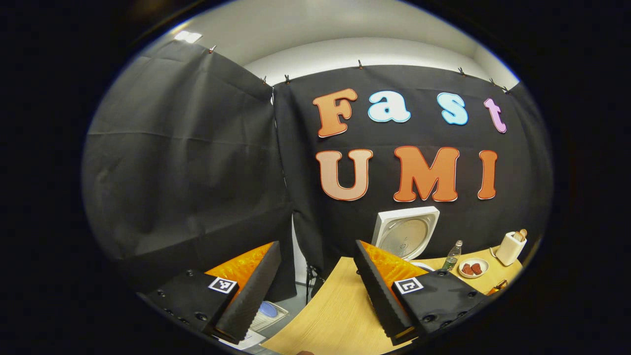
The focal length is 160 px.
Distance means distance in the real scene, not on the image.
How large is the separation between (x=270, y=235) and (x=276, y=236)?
6.3 cm

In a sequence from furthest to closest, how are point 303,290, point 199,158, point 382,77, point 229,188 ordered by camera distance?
point 303,290
point 382,77
point 229,188
point 199,158

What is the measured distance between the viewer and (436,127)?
0.61m

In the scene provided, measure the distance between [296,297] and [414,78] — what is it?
206.3cm

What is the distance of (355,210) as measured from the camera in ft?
2.71

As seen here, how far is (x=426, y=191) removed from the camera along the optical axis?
63.7 cm

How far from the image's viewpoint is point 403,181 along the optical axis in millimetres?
693

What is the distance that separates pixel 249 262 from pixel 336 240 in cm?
89.9

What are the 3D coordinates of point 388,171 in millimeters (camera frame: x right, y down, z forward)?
(365, -34, 732)

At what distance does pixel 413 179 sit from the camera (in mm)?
675

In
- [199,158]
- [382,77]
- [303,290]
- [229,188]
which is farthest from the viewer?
[303,290]

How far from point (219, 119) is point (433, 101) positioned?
42.26 inches

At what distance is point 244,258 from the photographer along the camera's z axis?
0.11m

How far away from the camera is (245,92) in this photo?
2.239 ft

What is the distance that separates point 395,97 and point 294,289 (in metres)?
1.70

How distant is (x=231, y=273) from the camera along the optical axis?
8.4 centimetres

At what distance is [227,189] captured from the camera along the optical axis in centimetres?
55.6

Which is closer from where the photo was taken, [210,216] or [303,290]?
[210,216]

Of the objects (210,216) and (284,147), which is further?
(284,147)

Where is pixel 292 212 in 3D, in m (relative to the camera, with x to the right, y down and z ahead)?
(-0.154, 0.262, 1.023)

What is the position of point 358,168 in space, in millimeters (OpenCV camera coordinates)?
(222, -53, 799)

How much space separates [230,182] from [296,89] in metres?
0.83
